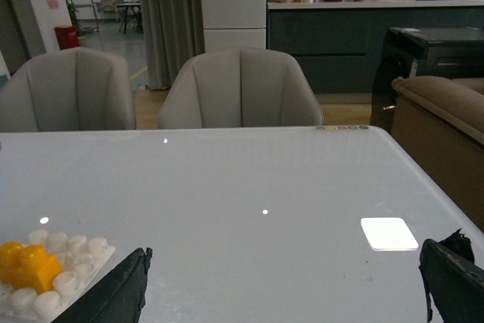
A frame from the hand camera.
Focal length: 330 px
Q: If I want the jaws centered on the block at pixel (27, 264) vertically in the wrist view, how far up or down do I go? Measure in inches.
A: 7.5 inches down
